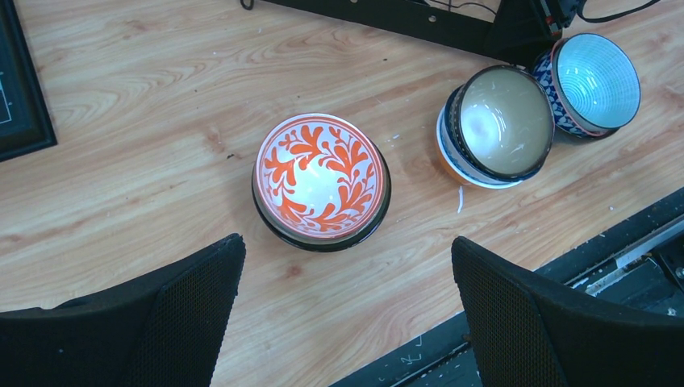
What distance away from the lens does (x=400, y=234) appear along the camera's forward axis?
389 millimetres

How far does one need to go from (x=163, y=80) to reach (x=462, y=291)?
1.347 feet

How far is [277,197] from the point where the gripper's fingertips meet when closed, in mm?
186

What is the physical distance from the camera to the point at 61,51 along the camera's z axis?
0.394m

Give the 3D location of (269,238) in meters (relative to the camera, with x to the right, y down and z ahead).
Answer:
(-0.083, 0.043, 0.368)

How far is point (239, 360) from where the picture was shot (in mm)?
332

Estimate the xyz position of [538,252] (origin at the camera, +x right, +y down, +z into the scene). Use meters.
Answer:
(0.223, 0.065, 0.406)

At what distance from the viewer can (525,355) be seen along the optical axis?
87 mm

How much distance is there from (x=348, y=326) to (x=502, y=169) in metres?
0.224

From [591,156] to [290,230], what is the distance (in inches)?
16.21

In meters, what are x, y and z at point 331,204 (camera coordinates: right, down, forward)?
(-0.017, 0.007, 0.345)

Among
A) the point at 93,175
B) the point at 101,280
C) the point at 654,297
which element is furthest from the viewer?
the point at 654,297

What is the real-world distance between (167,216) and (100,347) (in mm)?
329

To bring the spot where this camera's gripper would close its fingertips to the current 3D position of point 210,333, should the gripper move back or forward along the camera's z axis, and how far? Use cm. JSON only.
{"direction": "back", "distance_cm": 3.5}

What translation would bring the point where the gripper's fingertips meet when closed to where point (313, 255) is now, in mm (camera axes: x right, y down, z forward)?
(-36, 43, 220)

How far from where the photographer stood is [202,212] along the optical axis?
366 mm

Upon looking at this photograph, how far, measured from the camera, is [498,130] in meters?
0.390

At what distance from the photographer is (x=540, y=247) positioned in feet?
1.338

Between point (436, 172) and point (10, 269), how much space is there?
17.58 inches

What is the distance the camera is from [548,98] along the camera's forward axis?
1.218 feet

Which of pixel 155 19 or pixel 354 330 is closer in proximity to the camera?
pixel 354 330

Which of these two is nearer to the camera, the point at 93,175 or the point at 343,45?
the point at 93,175

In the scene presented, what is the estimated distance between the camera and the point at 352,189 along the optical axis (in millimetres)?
346

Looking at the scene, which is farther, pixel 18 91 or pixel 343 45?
pixel 343 45

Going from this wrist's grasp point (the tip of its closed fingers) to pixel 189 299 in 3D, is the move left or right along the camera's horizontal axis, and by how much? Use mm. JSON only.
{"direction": "left", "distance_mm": 45}

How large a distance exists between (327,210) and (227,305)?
215 millimetres

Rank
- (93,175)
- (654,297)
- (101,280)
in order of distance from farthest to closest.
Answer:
1. (654,297)
2. (93,175)
3. (101,280)
